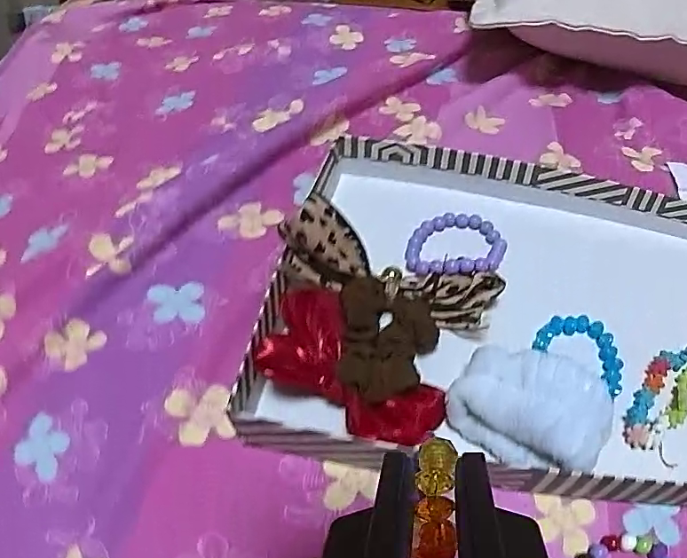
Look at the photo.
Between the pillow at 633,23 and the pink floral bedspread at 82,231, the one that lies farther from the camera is the pillow.
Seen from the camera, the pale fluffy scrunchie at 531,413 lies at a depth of 9.6 inches.
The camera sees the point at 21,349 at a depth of 12.3 inches.
